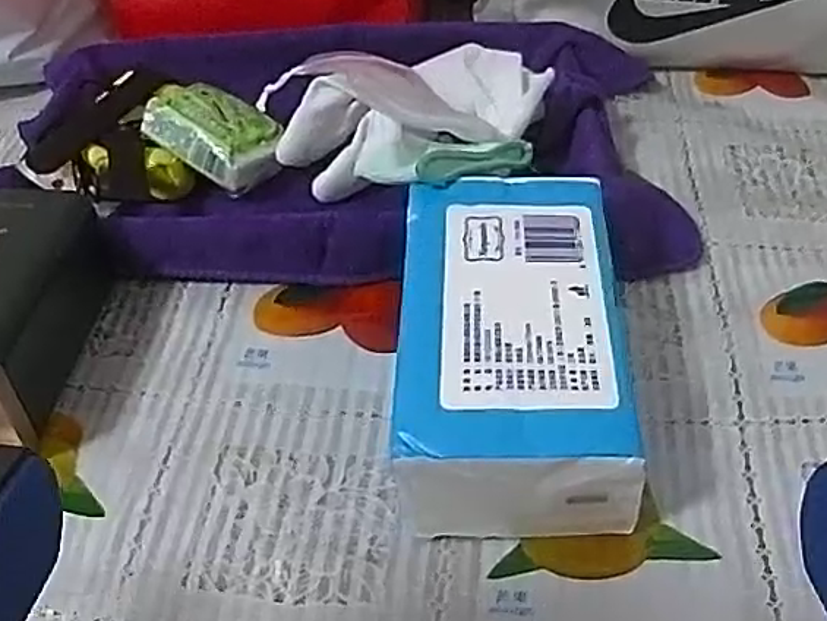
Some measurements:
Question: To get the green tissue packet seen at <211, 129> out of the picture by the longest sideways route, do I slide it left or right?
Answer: right

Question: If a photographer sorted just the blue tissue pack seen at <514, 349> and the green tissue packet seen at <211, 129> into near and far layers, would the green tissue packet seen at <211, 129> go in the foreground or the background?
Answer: the background

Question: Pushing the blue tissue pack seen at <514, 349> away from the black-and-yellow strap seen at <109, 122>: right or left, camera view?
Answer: right

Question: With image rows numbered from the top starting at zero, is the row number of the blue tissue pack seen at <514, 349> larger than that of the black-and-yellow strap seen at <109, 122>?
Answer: yes

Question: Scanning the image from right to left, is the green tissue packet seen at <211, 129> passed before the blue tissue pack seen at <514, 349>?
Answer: no

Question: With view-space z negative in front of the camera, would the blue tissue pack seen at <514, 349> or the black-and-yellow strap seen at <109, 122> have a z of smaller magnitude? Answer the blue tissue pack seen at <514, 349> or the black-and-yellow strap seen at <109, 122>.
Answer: the blue tissue pack

